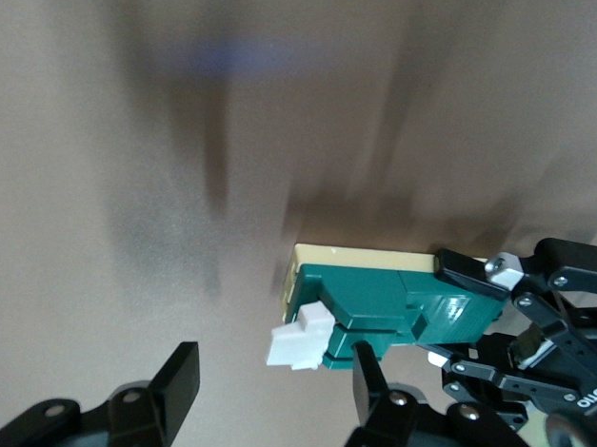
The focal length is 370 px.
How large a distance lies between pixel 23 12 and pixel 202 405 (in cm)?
24.8

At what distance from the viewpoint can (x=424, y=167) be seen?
0.174m

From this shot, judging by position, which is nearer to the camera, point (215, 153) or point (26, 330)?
point (215, 153)

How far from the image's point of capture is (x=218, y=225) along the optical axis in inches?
6.95

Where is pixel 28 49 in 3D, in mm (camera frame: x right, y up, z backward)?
(-91, 58, -125)

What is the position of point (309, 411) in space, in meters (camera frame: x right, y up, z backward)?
(0.009, -0.151, -0.292)

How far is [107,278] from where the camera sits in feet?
0.607

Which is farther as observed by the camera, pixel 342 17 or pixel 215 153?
pixel 215 153

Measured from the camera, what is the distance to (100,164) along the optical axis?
0.151 m

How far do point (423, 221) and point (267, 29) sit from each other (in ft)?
0.395

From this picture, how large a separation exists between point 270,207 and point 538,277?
0.134 metres

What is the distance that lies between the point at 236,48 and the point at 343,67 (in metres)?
0.041

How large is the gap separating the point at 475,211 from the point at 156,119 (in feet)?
0.531

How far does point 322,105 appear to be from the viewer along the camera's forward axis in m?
0.150

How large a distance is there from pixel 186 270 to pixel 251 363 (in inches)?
3.64

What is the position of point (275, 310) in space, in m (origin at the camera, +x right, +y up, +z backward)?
(-0.013, -0.051, -0.217)

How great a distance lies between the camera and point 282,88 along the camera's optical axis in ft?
0.471

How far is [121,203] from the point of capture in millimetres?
162

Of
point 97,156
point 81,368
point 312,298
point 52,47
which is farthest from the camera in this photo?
point 81,368

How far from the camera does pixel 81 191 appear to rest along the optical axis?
0.513 ft

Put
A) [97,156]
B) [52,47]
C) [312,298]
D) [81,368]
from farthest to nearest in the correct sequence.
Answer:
[81,368], [312,298], [97,156], [52,47]

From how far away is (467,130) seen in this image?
166 mm

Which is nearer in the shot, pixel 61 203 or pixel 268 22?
pixel 268 22
